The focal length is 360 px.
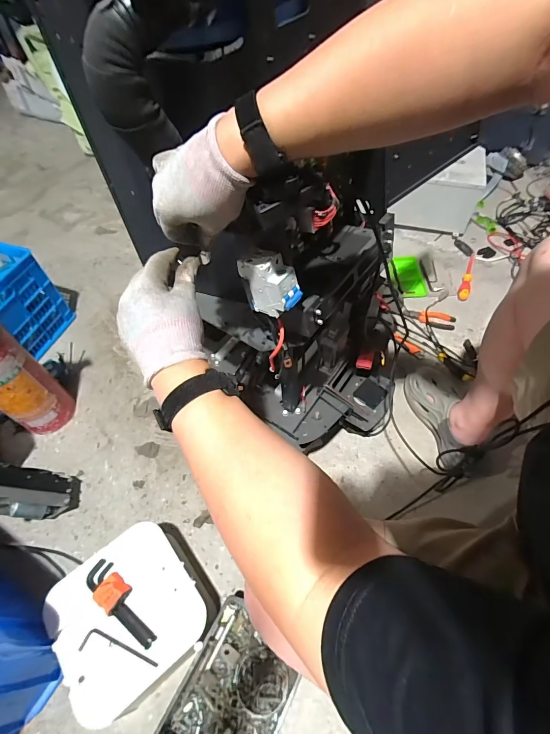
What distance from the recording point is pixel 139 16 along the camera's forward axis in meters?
0.323

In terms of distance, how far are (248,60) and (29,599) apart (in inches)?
37.28

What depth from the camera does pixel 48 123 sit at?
6.584 feet

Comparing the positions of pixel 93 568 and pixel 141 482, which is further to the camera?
pixel 141 482

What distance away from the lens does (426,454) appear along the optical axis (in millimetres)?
884

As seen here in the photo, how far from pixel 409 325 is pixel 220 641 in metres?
0.912

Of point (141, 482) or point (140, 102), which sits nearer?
point (140, 102)

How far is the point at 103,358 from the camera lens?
111.7cm

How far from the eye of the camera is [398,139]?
31.3cm

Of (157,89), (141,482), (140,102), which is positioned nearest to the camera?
(140,102)

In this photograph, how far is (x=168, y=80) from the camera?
0.393m

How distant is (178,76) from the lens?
0.394 m

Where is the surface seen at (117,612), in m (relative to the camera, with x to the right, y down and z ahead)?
(-0.279, 0.436, 0.643)

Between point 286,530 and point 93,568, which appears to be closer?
point 286,530

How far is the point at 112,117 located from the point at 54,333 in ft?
3.157

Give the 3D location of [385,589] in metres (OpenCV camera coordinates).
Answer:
(0.060, 0.120, 0.196)

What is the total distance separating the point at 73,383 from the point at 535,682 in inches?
45.41

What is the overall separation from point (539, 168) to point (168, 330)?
186.0cm

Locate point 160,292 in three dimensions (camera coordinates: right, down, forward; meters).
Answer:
(-0.112, -0.073, 0.353)

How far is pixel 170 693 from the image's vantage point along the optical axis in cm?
66.2

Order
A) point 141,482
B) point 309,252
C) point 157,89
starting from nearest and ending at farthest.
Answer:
point 157,89
point 309,252
point 141,482

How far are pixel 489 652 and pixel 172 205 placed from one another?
1.260 feet

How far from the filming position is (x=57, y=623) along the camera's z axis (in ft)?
2.114
